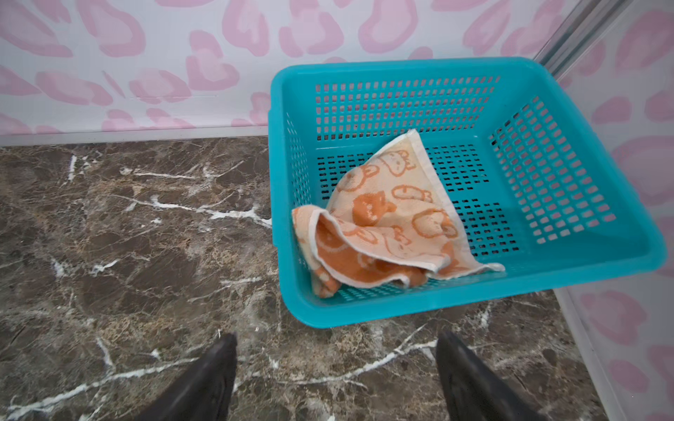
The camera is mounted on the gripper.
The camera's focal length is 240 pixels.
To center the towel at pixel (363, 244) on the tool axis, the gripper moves 1.0in right and 1.0in down.
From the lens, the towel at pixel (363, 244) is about 7.8in away.
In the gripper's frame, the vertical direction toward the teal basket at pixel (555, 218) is down.
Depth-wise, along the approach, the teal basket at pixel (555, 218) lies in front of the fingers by 7.4in.
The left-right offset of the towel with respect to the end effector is 1.0in right.
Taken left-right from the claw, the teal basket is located 10.7in right.
